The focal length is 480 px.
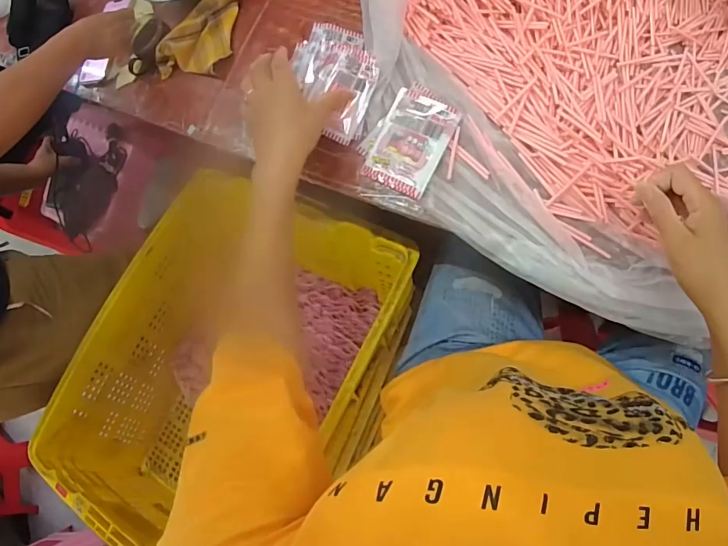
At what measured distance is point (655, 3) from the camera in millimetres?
393

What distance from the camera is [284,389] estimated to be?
1.239 ft

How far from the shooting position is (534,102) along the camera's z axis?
44.6 centimetres

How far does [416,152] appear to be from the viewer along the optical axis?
1.579 ft

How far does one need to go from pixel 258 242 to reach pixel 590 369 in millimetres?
328

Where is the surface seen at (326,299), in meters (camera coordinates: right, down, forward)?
(-0.067, 0.047, 0.855)

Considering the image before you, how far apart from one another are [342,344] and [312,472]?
51.2 cm

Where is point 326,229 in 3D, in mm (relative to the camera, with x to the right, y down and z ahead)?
(-56, -63, 698)

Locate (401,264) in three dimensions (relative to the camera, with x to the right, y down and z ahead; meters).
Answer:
(0.051, -0.011, 0.657)

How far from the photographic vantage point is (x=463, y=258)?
647mm

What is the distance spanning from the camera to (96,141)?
2.952 ft

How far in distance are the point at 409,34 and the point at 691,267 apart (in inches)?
14.60

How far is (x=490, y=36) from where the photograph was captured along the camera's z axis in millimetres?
446

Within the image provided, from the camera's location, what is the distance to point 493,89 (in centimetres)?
45.7

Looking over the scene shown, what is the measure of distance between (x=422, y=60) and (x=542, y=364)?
34.4cm

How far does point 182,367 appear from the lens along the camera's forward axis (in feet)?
2.852
